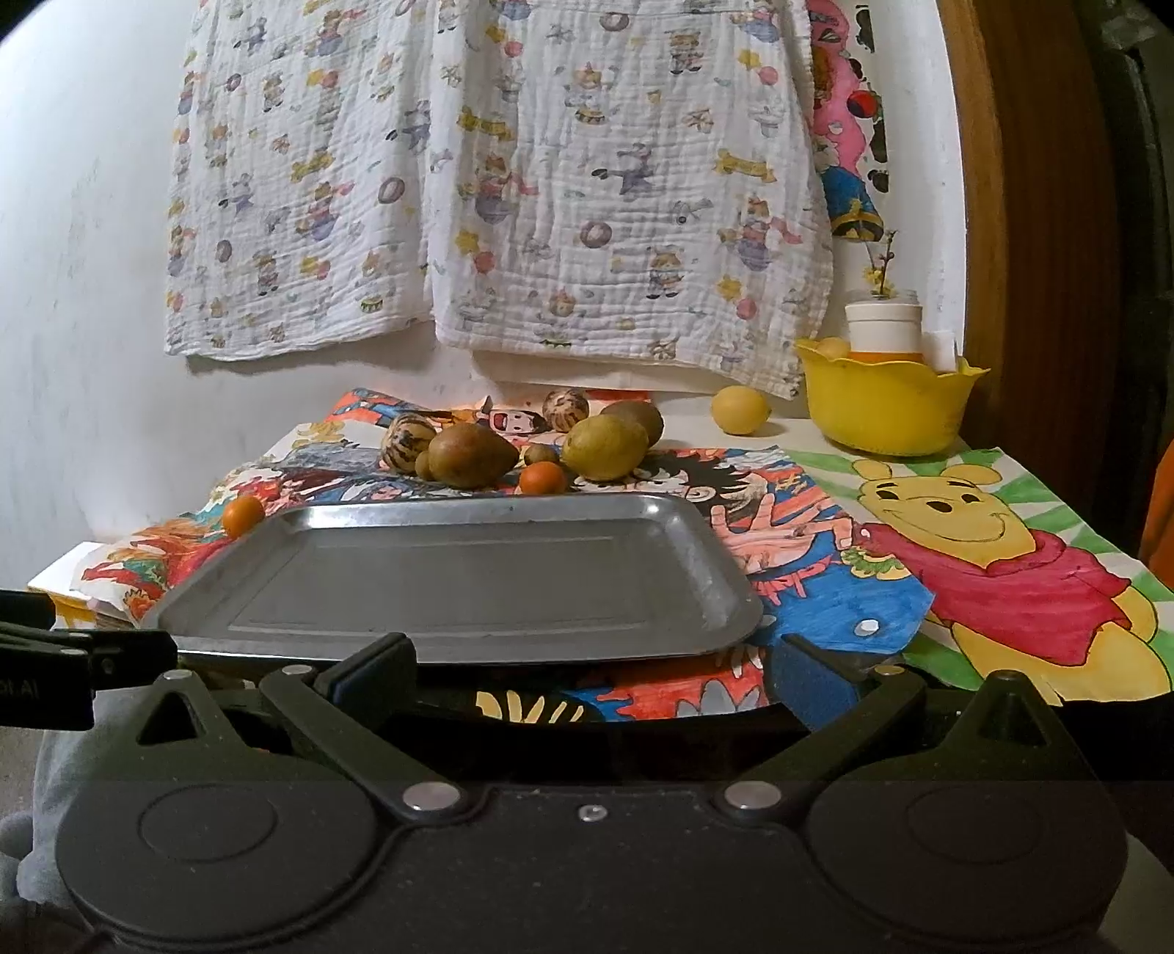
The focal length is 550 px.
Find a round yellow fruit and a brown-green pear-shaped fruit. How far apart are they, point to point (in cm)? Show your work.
Round yellow fruit: at (739, 410), depth: about 56.6 cm
Brown-green pear-shaped fruit: at (467, 456), depth: about 41.9 cm
Gap across the image: about 26.1 cm
Depth gap = 56.6 - 41.9 = 14.7 cm
Total distance = sqrt(gap across the image^2 + depth gap^2) = sqrt(26.1^2 + 14.7^2) = 30.0 cm
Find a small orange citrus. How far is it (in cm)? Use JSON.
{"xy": [543, 478], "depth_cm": 40.3}
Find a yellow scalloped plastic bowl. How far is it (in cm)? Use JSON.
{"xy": [885, 408], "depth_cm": 45.4}
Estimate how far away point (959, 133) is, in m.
0.42
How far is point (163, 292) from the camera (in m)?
0.67
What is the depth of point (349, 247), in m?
0.61
